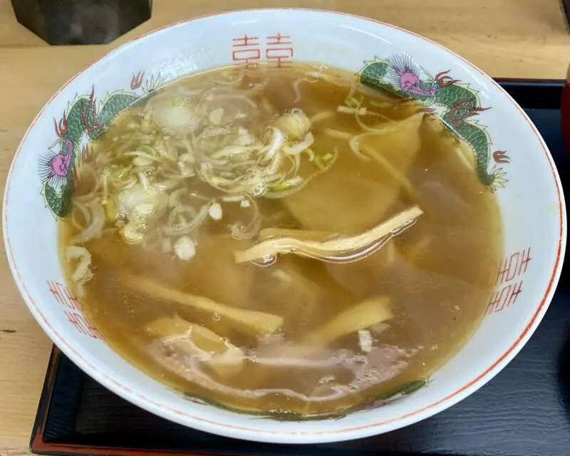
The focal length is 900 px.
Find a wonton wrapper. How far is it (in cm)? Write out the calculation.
Location: (358, 184)
Opposite edges: (303, 227), (422, 117)
Apparent size = sqrt((422 - 303)^2 + (227 - 117)^2) = 162 px
Actual size: about 6.0 cm
Distance = focal length * actual size / apparent size = 900 * 6.0 / 162 = 33.3 cm
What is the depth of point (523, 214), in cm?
31.7
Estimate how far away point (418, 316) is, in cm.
30.3
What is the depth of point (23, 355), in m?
0.32
